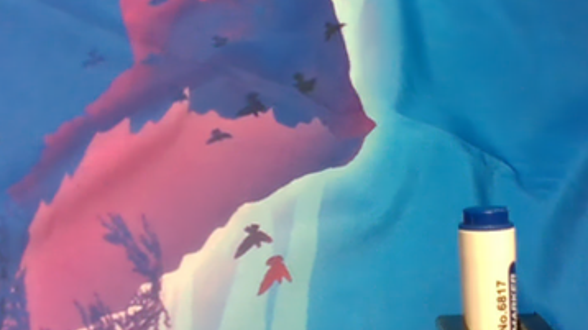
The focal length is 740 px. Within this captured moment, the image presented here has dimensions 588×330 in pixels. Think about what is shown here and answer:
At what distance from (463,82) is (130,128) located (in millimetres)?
208

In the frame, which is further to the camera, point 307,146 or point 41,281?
point 307,146

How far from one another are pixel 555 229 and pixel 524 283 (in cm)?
4.6

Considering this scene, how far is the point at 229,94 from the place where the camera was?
15.47 inches

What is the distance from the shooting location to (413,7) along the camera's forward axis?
0.476 meters

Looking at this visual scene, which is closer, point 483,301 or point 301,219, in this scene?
point 483,301

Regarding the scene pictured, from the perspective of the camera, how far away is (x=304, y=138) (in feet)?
1.293

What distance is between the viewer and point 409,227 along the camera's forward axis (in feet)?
1.261

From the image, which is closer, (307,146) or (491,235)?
(491,235)

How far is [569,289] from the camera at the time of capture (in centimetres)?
40.3

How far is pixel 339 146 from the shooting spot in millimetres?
398

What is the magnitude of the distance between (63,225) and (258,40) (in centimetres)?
15.3

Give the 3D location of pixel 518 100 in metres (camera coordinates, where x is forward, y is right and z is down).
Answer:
(0.466, 0.144, -0.041)

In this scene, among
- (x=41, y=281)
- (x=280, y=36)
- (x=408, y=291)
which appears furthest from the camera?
(x=280, y=36)

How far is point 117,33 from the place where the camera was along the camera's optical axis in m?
0.390

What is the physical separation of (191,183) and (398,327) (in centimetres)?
12.1

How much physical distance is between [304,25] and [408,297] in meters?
0.172

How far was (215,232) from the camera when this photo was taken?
0.351 meters

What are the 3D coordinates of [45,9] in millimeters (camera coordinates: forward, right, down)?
(384, -123, -77)

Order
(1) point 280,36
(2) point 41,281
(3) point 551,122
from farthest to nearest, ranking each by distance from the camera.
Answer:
(3) point 551,122, (1) point 280,36, (2) point 41,281

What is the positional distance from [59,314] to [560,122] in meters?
0.322

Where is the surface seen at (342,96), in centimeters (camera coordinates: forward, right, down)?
(41.7, 2.7, -3.9)

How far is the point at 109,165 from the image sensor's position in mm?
351
